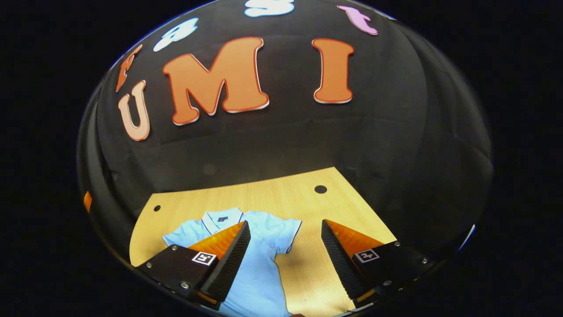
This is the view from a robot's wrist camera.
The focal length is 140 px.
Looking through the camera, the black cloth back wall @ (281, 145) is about 21.1 in away.
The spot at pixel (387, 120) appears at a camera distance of 18.4 in.
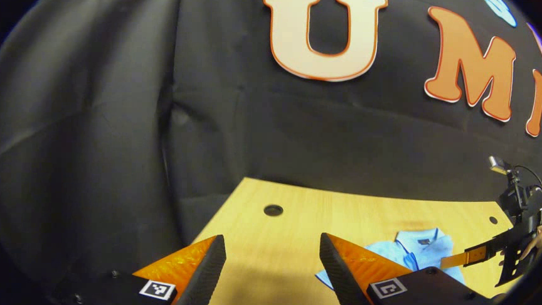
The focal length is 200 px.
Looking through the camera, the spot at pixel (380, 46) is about 14.8 in away.
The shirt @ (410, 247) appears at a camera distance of 13.3 in.
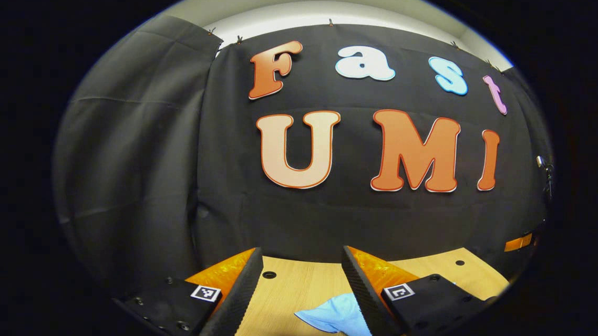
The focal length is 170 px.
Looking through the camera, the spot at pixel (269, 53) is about 27.1 in away.
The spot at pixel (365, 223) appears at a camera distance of 21.5 in.
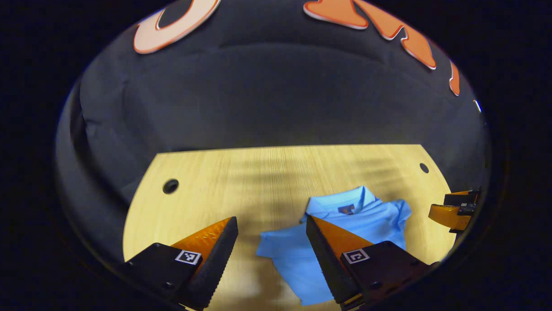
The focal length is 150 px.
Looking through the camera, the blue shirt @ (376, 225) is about 9.0 in away.
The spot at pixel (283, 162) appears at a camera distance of 14.6 in.
